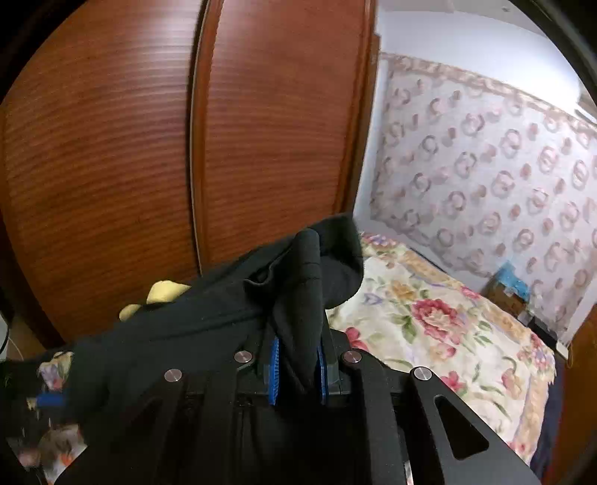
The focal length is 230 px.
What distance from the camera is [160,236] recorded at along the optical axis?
25.12 inches

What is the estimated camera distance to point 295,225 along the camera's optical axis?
100.8cm

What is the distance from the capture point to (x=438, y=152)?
51.75 inches

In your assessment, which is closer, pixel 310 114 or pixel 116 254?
pixel 116 254

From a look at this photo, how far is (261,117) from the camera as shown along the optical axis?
2.146ft

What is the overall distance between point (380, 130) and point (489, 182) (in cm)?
94.2

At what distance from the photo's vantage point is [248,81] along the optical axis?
1.811ft

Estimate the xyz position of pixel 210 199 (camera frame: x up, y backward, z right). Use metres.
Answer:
(0.179, -0.684, -0.269)

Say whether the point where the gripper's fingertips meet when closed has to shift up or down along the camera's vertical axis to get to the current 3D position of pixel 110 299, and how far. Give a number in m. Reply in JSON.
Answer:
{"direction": "down", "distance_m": 0.103}

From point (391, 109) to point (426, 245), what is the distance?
1.10 metres

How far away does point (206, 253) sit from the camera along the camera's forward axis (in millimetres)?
765

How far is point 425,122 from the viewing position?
1.29 meters

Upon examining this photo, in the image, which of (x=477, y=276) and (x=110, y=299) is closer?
(x=110, y=299)

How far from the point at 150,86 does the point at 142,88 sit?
0.077 feet

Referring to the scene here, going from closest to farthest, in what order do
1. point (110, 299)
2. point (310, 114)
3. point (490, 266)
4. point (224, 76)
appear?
1. point (224, 76)
2. point (110, 299)
3. point (310, 114)
4. point (490, 266)

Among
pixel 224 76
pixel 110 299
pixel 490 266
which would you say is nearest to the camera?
pixel 224 76

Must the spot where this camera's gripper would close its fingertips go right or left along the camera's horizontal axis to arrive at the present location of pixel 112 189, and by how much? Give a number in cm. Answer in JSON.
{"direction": "left", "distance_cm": 50.0}

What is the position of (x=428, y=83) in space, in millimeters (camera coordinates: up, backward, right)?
(1265, -1141, 961)

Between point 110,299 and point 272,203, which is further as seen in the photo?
point 272,203

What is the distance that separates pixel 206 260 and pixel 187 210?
194 millimetres

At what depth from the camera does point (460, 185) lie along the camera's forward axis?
1.26 metres

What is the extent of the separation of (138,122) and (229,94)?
10.70 inches

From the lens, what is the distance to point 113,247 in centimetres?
53.4

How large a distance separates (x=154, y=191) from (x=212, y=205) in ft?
0.64

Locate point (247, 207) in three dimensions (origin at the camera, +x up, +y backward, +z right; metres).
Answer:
(0.174, -0.796, -0.171)

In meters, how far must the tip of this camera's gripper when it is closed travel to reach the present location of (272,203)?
0.78

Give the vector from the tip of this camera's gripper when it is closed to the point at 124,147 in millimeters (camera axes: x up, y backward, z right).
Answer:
(327, -311, -456)
